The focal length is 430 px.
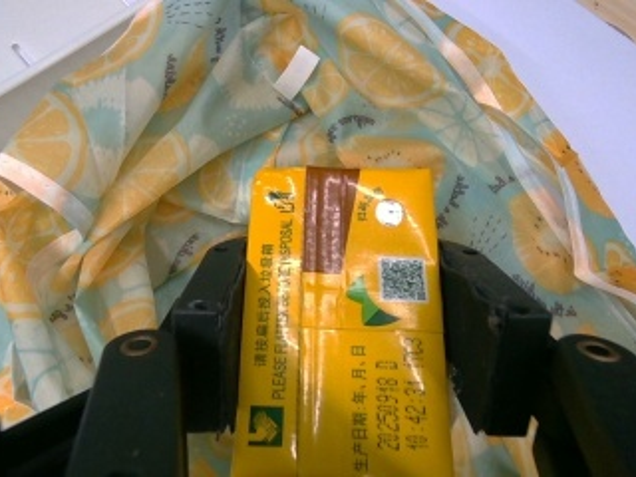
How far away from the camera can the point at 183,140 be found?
0.526 feet

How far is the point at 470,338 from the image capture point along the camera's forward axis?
8.1 cm

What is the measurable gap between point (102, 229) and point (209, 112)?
0.06 meters

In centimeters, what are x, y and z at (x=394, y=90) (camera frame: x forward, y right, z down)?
(19.2, 3.3, -6.5)

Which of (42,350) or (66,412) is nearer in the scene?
(66,412)

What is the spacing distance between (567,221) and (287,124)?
5.00 inches

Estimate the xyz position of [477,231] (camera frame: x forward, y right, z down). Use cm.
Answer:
(17.6, 6.4, -0.3)

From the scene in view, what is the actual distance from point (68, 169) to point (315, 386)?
109mm

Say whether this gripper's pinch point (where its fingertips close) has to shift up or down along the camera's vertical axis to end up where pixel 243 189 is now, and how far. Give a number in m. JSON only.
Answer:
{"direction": "up", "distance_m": 0.029}

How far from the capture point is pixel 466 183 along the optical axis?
17.8 centimetres

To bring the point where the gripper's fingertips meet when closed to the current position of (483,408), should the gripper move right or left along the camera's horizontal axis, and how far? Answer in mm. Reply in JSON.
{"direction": "right", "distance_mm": 26}

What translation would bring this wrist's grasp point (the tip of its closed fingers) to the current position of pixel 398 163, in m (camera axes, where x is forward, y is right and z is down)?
(0.067, 0.029, -0.039)

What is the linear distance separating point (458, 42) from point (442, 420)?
0.552 ft

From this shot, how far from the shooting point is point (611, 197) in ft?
0.73

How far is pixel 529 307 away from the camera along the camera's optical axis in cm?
7.3

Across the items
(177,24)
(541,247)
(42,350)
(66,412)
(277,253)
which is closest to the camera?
(66,412)

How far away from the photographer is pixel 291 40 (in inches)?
7.52

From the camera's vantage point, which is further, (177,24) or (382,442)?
(177,24)

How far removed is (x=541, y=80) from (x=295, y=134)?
5.84 inches

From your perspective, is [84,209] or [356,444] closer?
[356,444]

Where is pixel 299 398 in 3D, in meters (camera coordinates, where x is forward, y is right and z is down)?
(0.083, -0.004, 0.031)

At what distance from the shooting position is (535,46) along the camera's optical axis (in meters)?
0.25

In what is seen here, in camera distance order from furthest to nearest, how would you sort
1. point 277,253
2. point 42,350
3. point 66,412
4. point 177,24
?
point 177,24 > point 42,350 > point 277,253 > point 66,412

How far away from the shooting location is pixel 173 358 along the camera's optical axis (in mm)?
64

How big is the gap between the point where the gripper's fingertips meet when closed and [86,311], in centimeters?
8.8

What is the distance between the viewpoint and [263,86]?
0.19 meters

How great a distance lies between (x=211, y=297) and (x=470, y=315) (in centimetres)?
4.8
